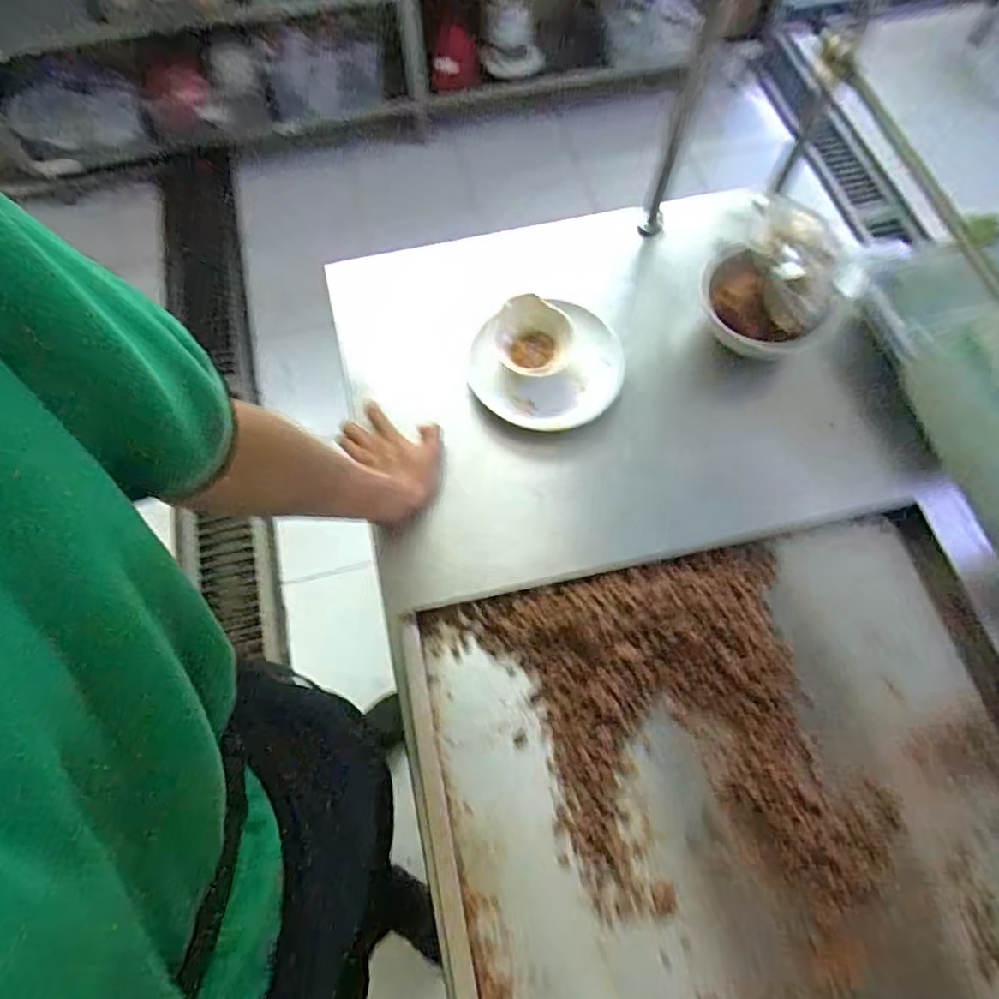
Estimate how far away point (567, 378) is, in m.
0.72
